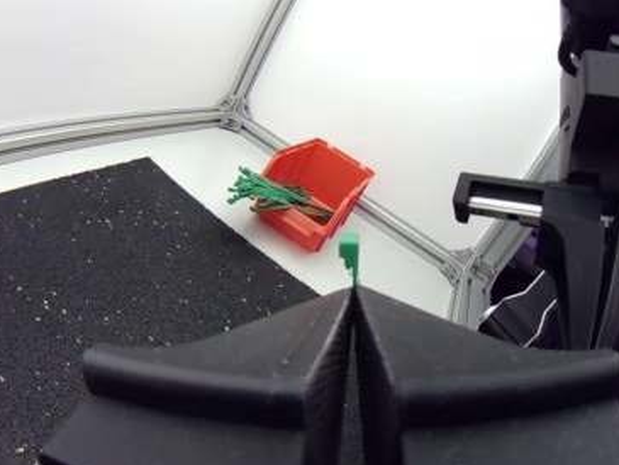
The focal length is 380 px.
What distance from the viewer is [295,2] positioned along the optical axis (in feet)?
2.664

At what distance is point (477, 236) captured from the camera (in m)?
0.819

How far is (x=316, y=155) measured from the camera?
78.8cm

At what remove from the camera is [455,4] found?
669mm

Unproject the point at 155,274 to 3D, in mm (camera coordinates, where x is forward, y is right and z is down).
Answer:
(443, -189, 53)

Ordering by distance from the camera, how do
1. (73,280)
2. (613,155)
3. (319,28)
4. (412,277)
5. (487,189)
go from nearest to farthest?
(613,155), (487,189), (73,280), (412,277), (319,28)

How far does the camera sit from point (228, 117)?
92.2 centimetres

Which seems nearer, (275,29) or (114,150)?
(114,150)

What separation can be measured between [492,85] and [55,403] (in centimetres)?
87.6

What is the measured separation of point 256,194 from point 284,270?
0.120 meters

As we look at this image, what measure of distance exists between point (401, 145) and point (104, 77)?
631 millimetres

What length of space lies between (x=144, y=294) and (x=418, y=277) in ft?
1.775

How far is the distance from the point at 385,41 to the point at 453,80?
0.175 meters

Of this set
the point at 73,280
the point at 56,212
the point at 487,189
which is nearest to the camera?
the point at 487,189

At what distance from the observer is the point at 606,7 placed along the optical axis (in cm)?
12.7

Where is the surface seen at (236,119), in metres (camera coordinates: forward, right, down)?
(0.929, -0.188, -0.279)

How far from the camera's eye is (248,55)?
2.857 feet

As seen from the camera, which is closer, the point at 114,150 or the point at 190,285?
the point at 190,285

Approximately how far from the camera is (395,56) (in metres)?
0.764

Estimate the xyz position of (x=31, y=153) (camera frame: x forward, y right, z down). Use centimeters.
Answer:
(48.1, -44.2, -10.7)

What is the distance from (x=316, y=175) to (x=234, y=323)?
17.14 inches

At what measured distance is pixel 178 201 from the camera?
58.2cm

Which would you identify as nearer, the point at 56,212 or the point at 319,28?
the point at 56,212
